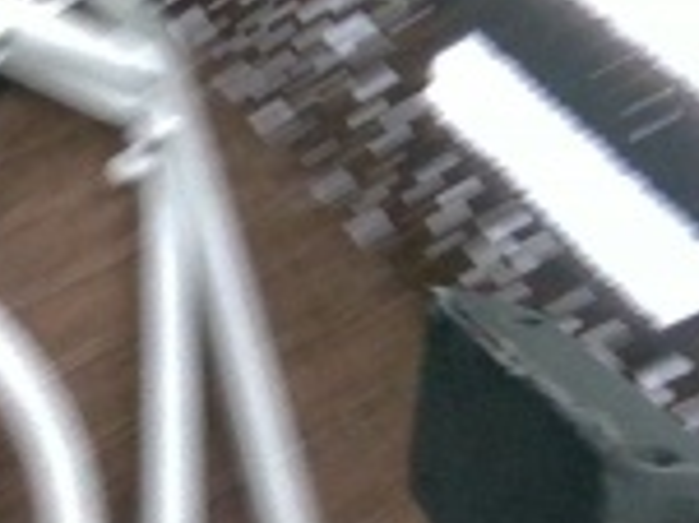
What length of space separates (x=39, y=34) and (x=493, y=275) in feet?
0.49

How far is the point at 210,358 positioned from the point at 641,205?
0.381 ft

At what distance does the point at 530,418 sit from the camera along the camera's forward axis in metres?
0.09

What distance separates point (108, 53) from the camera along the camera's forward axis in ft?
0.99

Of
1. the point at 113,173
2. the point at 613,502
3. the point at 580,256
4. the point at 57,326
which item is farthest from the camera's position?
the point at 113,173

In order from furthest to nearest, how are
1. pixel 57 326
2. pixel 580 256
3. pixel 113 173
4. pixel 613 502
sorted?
pixel 113 173, pixel 57 326, pixel 580 256, pixel 613 502

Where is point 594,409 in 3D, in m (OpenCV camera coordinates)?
(0.019, 0.012, 0.086)

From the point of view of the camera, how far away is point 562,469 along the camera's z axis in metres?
0.09

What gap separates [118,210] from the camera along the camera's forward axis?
0.983 ft

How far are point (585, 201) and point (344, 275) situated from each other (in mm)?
87

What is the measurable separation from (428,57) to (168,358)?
9.9 cm

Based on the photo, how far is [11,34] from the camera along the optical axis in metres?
0.30

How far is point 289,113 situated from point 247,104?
0.88 inches

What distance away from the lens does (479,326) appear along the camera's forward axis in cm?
10.1

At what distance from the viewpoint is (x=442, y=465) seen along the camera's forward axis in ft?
0.35

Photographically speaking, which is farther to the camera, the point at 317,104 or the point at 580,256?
the point at 317,104

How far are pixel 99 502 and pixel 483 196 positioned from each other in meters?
0.12

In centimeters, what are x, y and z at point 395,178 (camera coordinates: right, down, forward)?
(1.1, -2.3, 28.7)

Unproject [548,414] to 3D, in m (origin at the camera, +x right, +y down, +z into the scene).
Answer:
(0.015, 0.012, 0.087)

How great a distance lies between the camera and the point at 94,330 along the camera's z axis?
0.28m

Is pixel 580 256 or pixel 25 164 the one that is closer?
pixel 580 256

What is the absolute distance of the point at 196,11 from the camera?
330 millimetres
